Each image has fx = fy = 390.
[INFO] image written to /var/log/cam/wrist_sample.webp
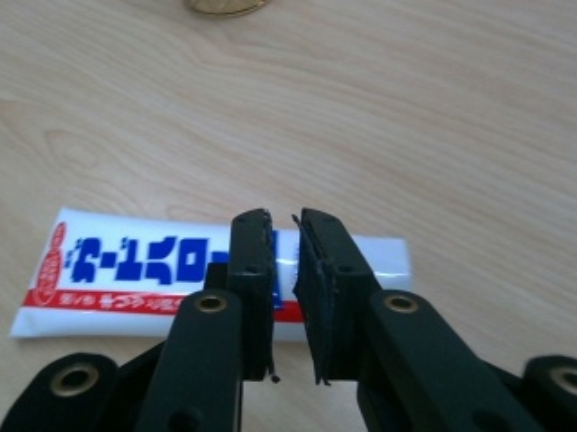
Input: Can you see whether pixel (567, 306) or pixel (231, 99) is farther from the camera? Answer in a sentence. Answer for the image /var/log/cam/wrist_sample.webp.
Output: Pixel (231, 99) is further.
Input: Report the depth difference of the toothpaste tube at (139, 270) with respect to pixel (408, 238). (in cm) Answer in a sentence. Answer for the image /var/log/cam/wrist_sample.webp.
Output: That's about -3 cm.
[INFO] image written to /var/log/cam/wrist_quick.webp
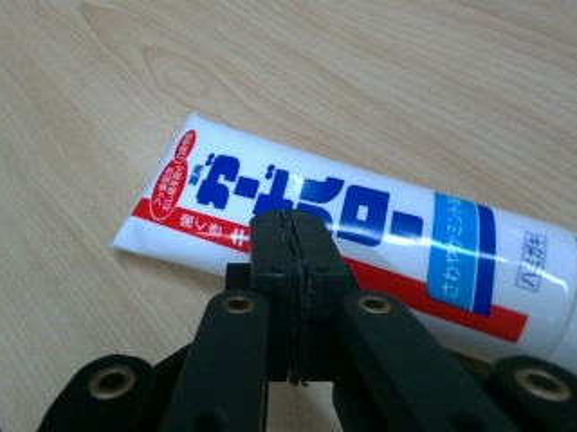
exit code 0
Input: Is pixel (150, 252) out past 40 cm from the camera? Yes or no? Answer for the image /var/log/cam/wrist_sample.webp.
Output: No
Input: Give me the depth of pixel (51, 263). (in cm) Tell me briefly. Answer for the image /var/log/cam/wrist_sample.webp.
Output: About 15 cm.
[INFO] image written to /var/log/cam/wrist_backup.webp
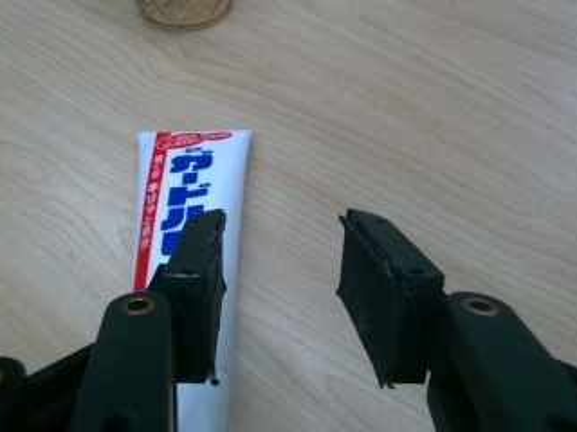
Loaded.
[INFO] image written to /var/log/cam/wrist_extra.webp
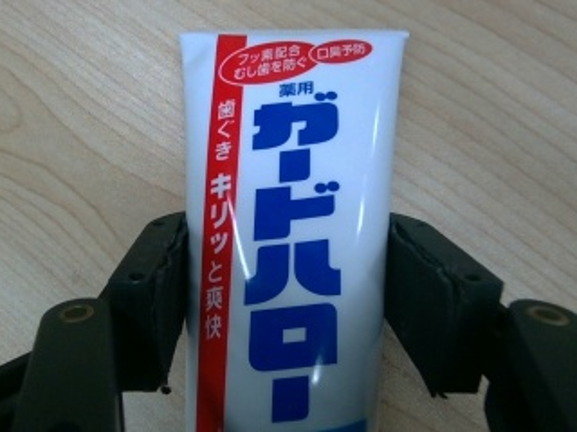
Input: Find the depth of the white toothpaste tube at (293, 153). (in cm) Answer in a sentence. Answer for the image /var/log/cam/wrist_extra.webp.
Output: I'd say 9 cm.
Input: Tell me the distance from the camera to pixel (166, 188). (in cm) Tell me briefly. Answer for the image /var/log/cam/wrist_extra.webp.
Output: Roughly 11 cm.
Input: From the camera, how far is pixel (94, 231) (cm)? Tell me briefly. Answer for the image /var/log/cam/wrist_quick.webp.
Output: Roughly 14 cm.
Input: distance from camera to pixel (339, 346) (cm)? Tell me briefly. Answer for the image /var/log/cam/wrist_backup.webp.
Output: Approximately 17 cm.
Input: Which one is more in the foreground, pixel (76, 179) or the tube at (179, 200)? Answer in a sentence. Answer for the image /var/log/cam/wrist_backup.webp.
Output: The tube at (179, 200) is closest.
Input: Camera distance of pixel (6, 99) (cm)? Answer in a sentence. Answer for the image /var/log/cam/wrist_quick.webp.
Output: Its depth is about 17 cm.
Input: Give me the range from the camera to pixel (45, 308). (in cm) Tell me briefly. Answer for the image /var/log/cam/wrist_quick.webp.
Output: Estimated at 13 cm.
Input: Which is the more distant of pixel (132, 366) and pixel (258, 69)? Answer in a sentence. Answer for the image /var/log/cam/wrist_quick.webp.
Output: I think pixel (258, 69).
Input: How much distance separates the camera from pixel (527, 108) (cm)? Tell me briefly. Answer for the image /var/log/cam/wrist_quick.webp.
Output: 16 cm, roughly.
